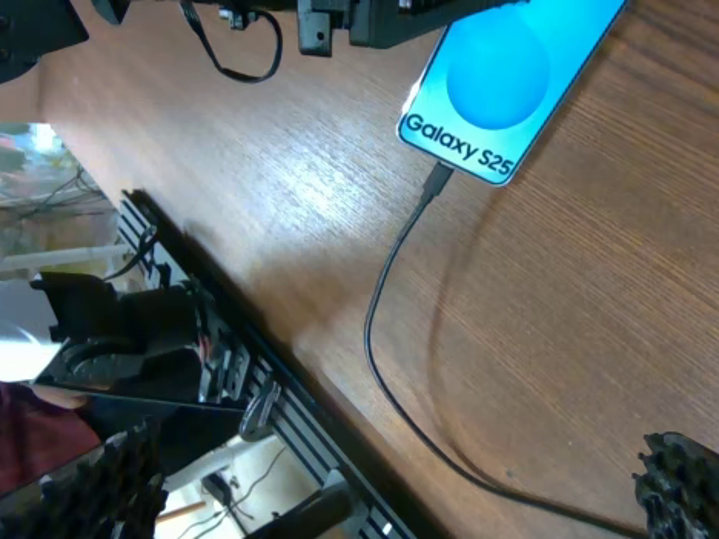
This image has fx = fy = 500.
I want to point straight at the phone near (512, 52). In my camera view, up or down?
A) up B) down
A) up
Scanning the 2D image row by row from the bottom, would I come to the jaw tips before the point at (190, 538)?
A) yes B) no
B) no
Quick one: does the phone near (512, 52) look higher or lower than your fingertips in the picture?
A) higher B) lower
A) higher
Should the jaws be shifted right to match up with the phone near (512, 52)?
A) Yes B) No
A) Yes
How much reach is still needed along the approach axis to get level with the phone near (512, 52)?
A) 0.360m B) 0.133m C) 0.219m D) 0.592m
C) 0.219m
